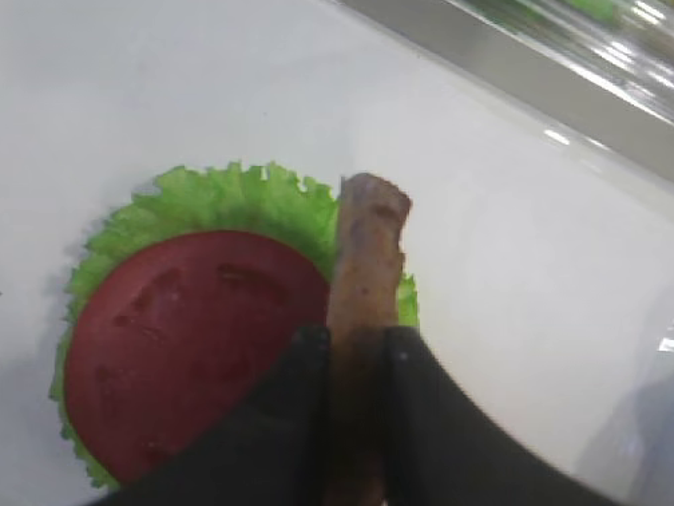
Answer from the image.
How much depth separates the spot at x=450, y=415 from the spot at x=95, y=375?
Approx. 4.2 inches
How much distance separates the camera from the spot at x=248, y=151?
Approx. 9.2 inches
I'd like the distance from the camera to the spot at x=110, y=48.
Approx. 9.0 inches
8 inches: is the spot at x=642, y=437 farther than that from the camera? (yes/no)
Yes
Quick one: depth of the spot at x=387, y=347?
Approx. 4.3 inches
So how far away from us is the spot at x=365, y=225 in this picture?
Approx. 5.4 inches
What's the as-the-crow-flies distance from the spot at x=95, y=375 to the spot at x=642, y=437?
Approx. 7.6 inches
